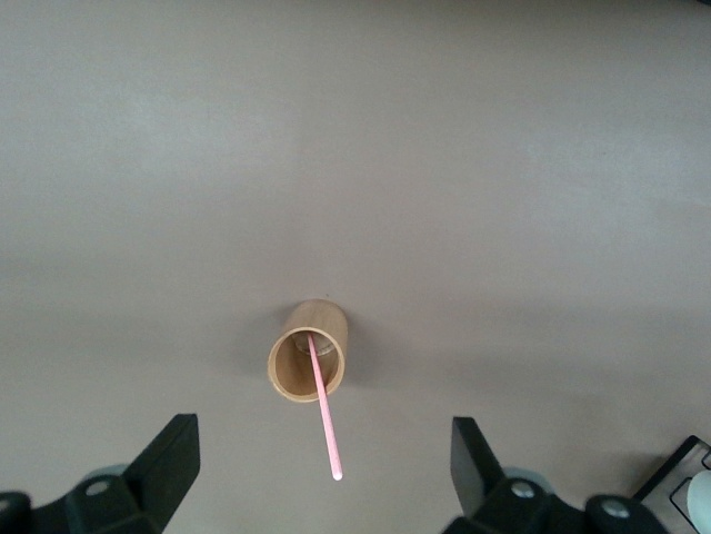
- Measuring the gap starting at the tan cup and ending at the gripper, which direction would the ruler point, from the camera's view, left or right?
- Right.
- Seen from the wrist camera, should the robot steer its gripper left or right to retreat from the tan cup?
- Right.
